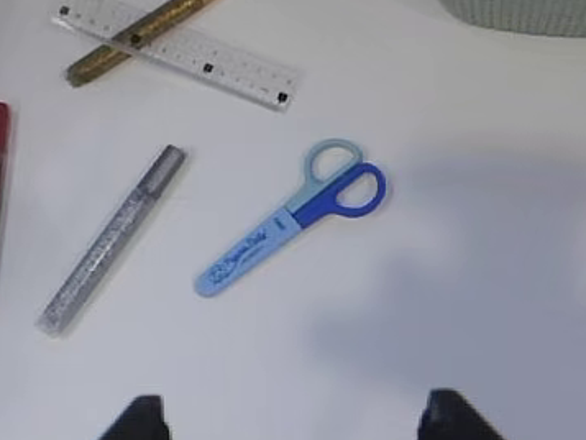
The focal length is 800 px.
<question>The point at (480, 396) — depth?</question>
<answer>About 0.409 metres.</answer>
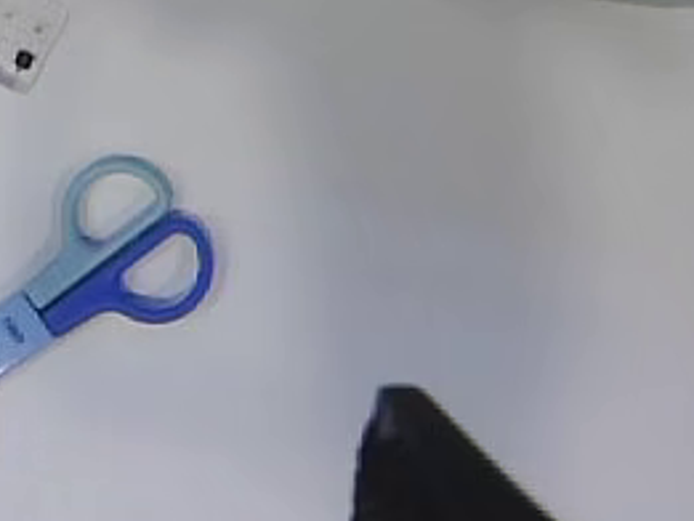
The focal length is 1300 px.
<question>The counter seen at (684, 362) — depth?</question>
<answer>About 0.411 metres.</answer>
